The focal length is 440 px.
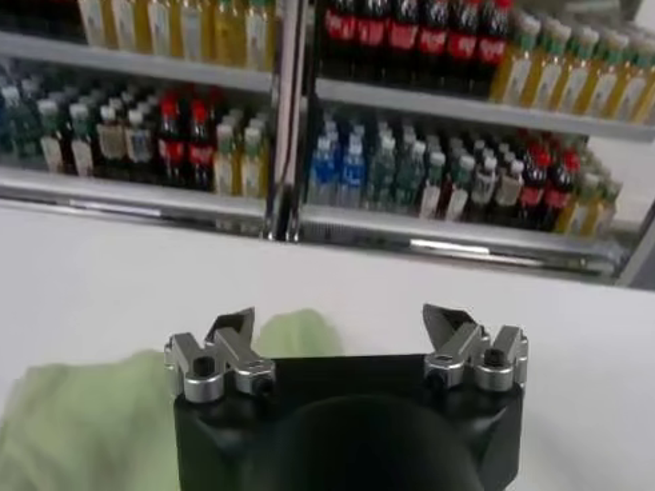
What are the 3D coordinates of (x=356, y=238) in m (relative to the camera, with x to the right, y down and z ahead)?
(0.079, -0.019, 1.174)

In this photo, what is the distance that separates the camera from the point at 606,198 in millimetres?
1164

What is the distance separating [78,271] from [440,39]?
95.9cm

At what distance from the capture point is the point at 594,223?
47.04 inches

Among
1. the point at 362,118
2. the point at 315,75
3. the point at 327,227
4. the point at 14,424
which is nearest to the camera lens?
the point at 14,424

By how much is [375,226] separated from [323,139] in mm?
261

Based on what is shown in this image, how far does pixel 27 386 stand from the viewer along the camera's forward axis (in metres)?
0.227

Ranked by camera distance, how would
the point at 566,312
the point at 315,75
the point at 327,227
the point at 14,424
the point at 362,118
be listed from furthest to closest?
the point at 362,118
the point at 327,227
the point at 315,75
the point at 566,312
the point at 14,424

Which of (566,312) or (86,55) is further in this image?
(86,55)

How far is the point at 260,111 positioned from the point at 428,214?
0.556 m

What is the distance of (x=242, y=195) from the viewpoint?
3.980 ft

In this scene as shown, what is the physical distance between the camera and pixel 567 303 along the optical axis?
335 mm

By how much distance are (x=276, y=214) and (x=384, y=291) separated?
856 millimetres

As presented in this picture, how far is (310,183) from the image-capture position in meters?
1.168

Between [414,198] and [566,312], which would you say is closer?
[566,312]

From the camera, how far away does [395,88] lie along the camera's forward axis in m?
1.043

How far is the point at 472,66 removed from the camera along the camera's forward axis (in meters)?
1.041

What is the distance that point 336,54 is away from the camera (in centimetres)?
104.2

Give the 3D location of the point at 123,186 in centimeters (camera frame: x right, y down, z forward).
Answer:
(-52.0, -15.1, 115.7)

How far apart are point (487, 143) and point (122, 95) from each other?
103.9 centimetres

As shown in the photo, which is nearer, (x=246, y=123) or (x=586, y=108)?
(x=586, y=108)

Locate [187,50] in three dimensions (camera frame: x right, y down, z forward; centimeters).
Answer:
(-32.2, -45.1, 104.2)

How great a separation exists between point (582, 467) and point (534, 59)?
103.0 cm
